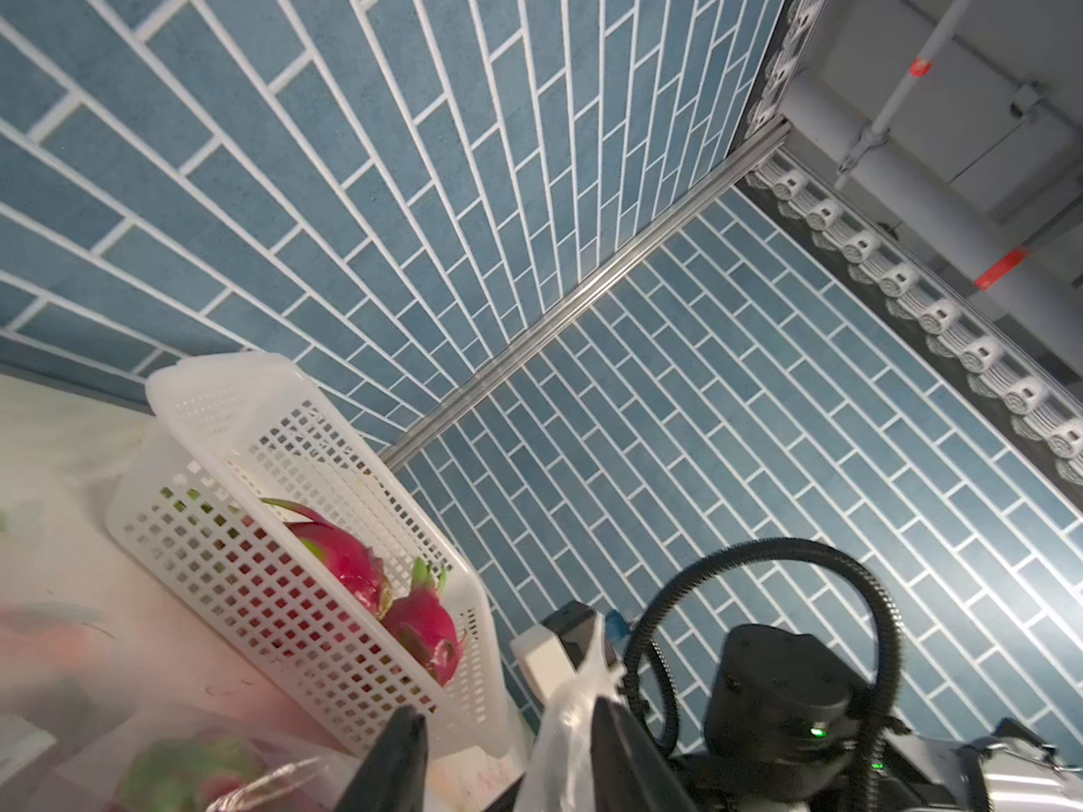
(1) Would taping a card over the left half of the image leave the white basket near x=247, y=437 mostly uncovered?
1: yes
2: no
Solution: 2
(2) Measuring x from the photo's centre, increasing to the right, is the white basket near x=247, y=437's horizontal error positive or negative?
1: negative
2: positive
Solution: 1
